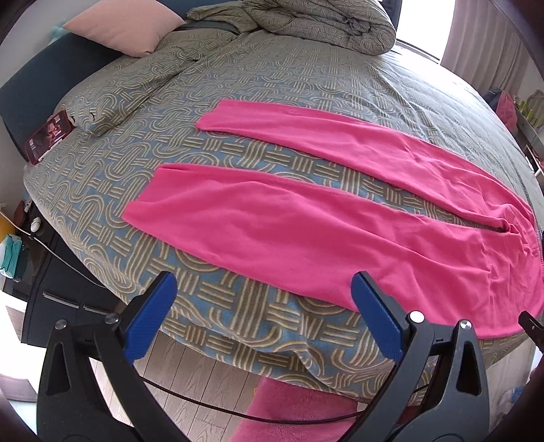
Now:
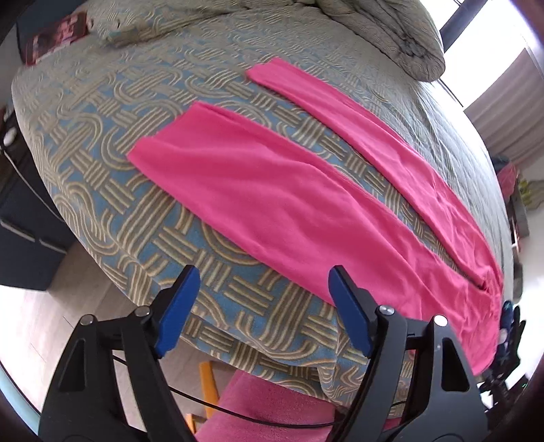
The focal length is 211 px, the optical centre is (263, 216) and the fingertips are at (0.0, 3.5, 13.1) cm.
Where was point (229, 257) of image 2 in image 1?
[196, 268]
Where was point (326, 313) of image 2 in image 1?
[282, 298]
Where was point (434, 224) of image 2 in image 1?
[412, 186]
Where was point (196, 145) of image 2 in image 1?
[164, 197]
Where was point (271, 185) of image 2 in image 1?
[220, 207]
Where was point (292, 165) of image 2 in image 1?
[235, 187]
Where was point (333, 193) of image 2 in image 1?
[274, 197]
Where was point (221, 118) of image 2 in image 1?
[178, 171]
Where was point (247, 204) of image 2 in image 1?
[205, 227]
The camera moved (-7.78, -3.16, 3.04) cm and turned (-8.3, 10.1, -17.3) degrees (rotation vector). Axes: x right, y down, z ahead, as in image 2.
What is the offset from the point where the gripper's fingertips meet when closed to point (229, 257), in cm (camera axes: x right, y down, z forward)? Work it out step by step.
Same point in image 1: (196, 268)
Lens distortion: small
Corrected for the turn = (196, 268) rotated by (8.3, -10.1, 17.3) degrees = (145, 210)
Parallax in x = 145 − 229 = -84 px
Pixels from centre = 145 − 263 = -118 px
Depth = (focal length × move right − pixels from centre × move ahead) ÷ parallax = (211 × (-7.78) − (-118) × 3.04) ÷ (-84) = (-1641.58 − (-358.72)) ÷ (-84) = -1282.86 ÷ (-84) = 15.3 cm
Right of the camera = (x − centre x) × depth ÷ focal length = (229 − 263) × 15.3 ÷ 211 = -2.5 cm
Down from the camera = (y − centre y) × depth ÷ focal length = (257 − 216) × 15.3 ÷ 211 = 3.0 cm
From the fingertips = (right, down, depth) − fingertips = (-2.5, 3.0, 15.3) − (0.0, 3.5, 13.1) = (-2.5, -0.5, 2.2) cm
Between the fingers? no
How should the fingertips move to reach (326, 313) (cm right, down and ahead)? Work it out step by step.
Same point in image 1: (282, 298)
Lens distortion: large, but it mostly cancels out here
Corrected for the turn = (282, 298) rotated by (8.3, -10.1, 17.3) degrees = (225, 262)
Parallax in x = 225 − 326 = -101 px
Pixels from centre = 225 − 263 = -38 px
Depth = (focal length × move right − pixels from centre × move ahead) ÷ parallax = (211 × (-7.78) − (-38) × 3.04) ÷ (-101) = (-1641.58 − (-115.52)) ÷ (-101) = -1526.06 ÷ (-101) = 15.1 cm
Right of the camera ≈ 5.1 cm
Down from the camera ≈ 7.8 cm
From the fingertips = (right, down, depth) − fingertips = (5.1, 7.8, 15.1) − (0.0, 3.5, 13.1) = (5.1, 4.3, 2.0) cm
Between the fingers? no
